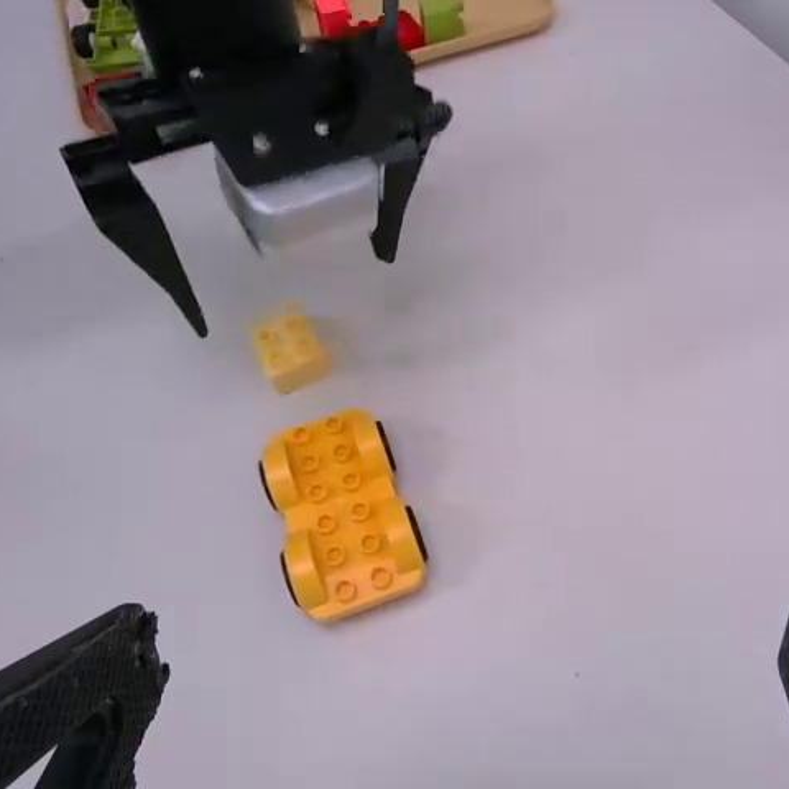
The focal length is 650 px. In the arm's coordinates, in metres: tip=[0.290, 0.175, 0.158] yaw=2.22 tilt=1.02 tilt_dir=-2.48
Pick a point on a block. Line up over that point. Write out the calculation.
Block: at (293, 357)
Spot straight below the gripper: (479, 746)
Gap right in the image ≈ -0.095 m
Gap up in the image ≈ 0.179 m
Image right, in the arm's axes = (cos(yaw), sin(yaw)) = (cos(2.22), sin(2.22)) = (-0.605, 0.797)
Image up, in the arm's axes = (-sin(yaw), cos(yaw)) = (-0.797, -0.605)
Move = gap right * image right + gap up * image up = -0.095 * (-0.605, 0.797) + 0.179 * (-0.797, -0.605) = (-0.085, -0.184) m
Target = tip + move = (0.290, 0.175) + (-0.085, -0.184) = (0.205, -0.009) m
Length of the move = sqrt((-0.085)^2 + (-0.184)^2) = 0.203 m
Lined up before the move (within 0.02 m)? 0.203 >= 0.02, so no
